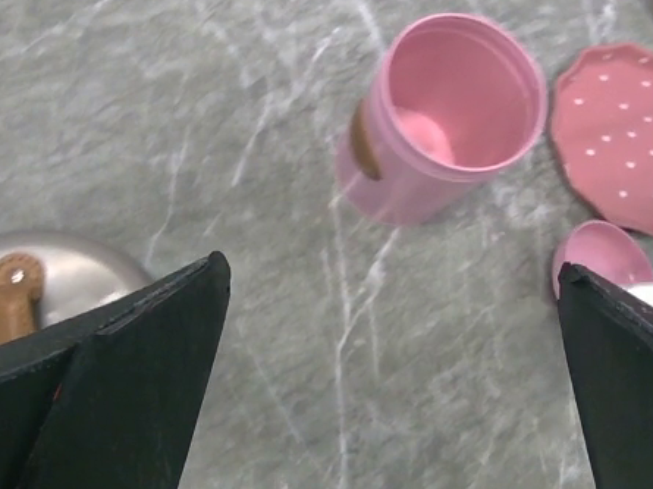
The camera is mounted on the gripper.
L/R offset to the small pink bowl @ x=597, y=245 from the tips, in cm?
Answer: 17 centimeters right, roughly.
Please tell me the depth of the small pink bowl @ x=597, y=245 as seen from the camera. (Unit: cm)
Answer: About 52 centimeters from the camera.
